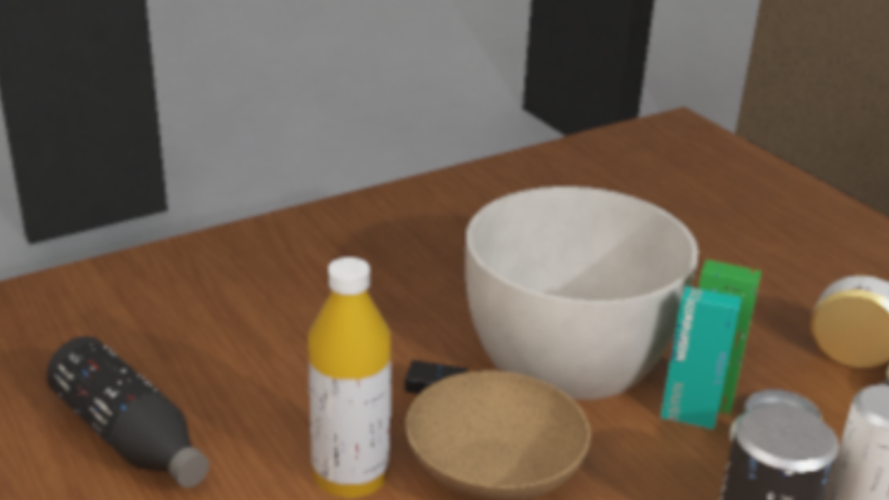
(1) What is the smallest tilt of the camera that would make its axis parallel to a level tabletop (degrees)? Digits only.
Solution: 31
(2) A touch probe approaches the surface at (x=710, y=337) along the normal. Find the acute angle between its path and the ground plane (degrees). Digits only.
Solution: 0
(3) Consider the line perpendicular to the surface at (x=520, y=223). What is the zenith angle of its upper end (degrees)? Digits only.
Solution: 87
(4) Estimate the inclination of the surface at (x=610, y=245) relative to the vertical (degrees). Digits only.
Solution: 8
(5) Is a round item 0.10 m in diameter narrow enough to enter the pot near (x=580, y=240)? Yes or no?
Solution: Yes
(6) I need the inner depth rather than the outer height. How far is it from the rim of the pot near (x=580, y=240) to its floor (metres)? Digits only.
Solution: 0.12
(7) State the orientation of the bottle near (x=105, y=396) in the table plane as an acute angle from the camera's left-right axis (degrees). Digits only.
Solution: 46
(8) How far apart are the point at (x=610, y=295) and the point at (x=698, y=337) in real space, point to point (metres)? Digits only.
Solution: 0.20
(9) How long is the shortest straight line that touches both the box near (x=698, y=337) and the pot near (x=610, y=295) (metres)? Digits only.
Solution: 0.01
